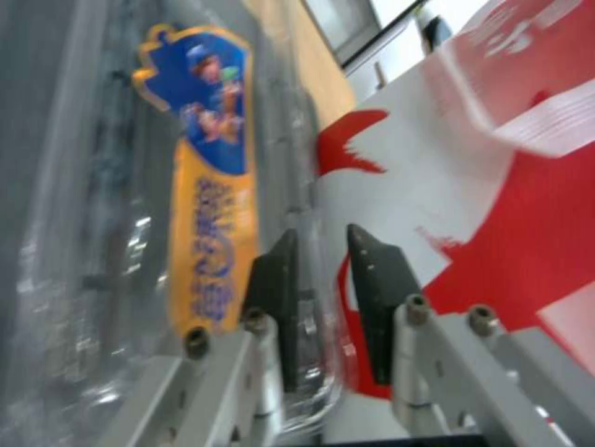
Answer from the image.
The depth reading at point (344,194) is 28.2 cm.
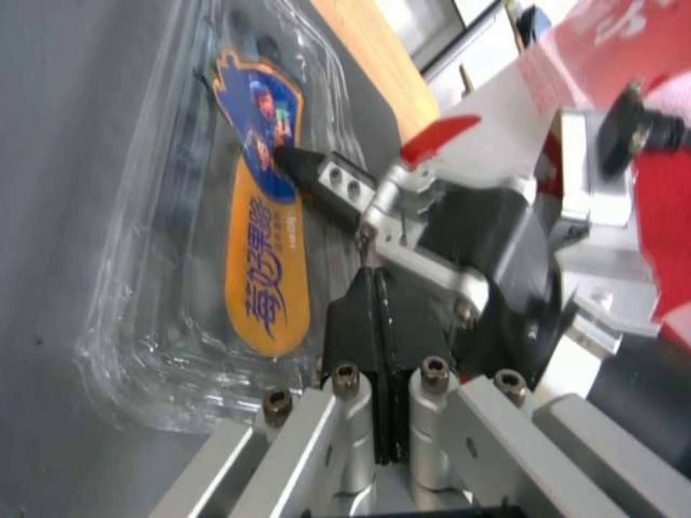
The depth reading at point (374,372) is 10.0 cm.
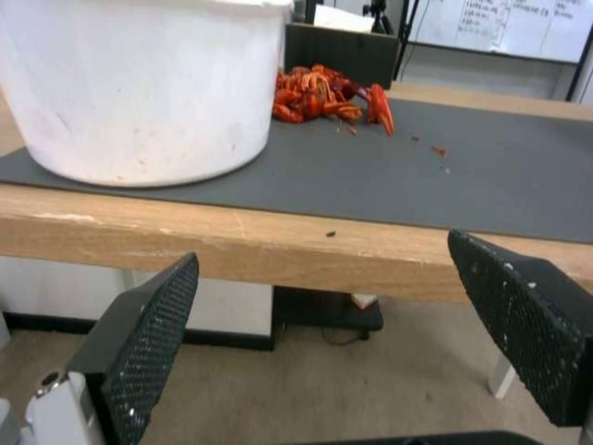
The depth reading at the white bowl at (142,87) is 15.8 cm.
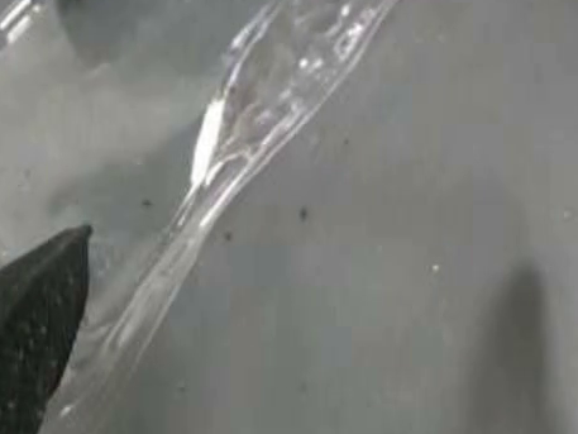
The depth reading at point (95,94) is 15.1 cm.
